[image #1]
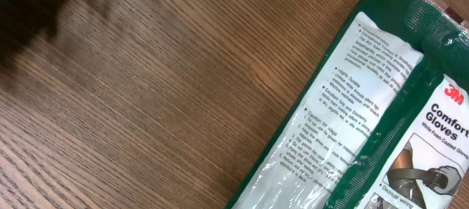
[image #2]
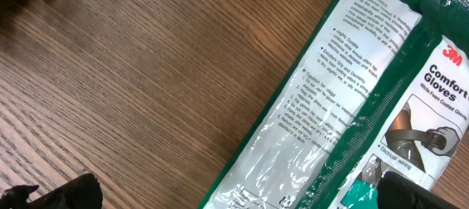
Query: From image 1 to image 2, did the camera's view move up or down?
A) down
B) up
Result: A) down
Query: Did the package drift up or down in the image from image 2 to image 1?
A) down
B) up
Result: A) down
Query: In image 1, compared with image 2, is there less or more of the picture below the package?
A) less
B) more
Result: A) less
